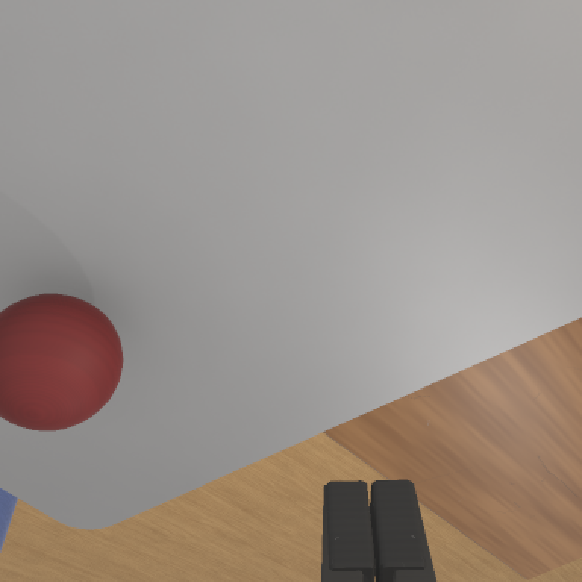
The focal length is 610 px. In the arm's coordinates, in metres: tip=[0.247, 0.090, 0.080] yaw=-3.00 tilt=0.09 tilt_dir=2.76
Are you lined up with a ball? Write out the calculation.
Ball: at (49, 362)
Going straight down, the gripper lands at: (321, 247)
Gap right in the image ≈ -0.076 m
Gap up in the image ≈ -0.006 m
Image right, in the arm's axes = (cos(yaw), sin(yaw)) = (cos(-3.00), sin(-3.00)) = (-0.990, -0.141)
Image up, in the arm's axes = (-sin(yaw), cos(yaw)) = (0.141, -0.990)
Move = gap right × image right + gap up × image up = -0.076 × (-0.990, -0.141) + (-0.006) × (0.141, -0.990) = (0.074, 0.017) m
Target = tip + move = (0.247, 0.090) + (0.074, 0.017) = (0.321, 0.107) m
Length of the move = √(0.074² + 0.017²) = 0.076 m
Lined up (within 0.02 m)? 0.076 ≥ 0.02, so no
